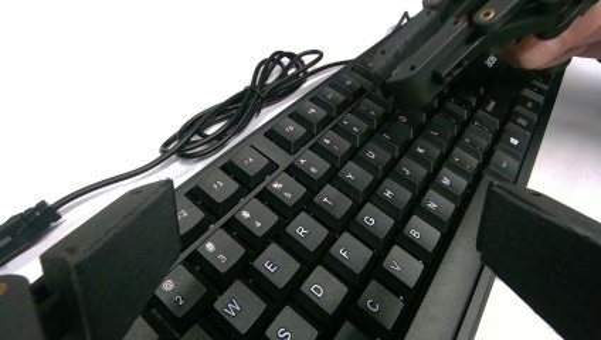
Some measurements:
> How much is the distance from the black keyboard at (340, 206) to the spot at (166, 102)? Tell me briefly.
Straight line: 13cm.
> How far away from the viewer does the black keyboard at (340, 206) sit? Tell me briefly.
14cm or so.
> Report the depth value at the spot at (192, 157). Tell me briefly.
Around 16cm.
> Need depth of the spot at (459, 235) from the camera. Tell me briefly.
Maybe 14cm.
